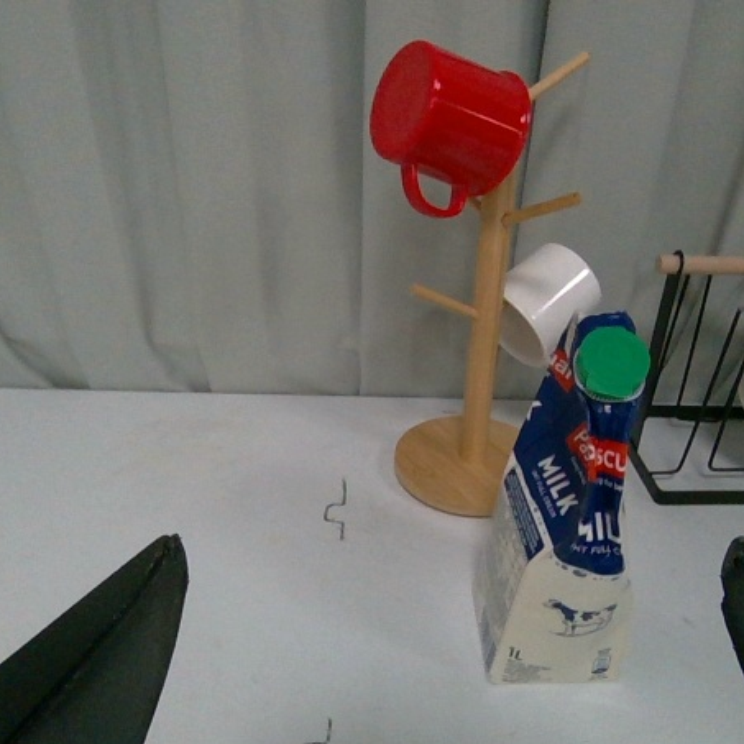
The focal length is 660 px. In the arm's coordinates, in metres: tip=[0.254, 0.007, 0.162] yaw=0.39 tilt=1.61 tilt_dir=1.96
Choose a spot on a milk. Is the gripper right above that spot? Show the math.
Milk: at (565, 508)
Going straight down, the gripper lands: below the image
Gap right in the image: about 0.087 m
Gap up in the image: about 0.183 m
Image right, in the arm's axes = (cos(yaw), sin(yaw)) = (cos(0.39), sin(0.39)) = (0.925, 0.380)
Image up, in the arm's axes = (-sin(yaw), cos(yaw)) = (-0.380, 0.925)
Move = gap right * image right + gap up * image up = 0.087 * (0.925, 0.380) + 0.183 * (-0.380, 0.925) = (0.011, 0.202) m
Target = tip + move = (0.254, 0.007) + (0.011, 0.202) = (0.265, 0.209) m
Distance to move = sqrt(0.011^2 + 0.202^2) = 0.202 m
Lined up (within 0.02 m)? 0.202 >= 0.02, so no
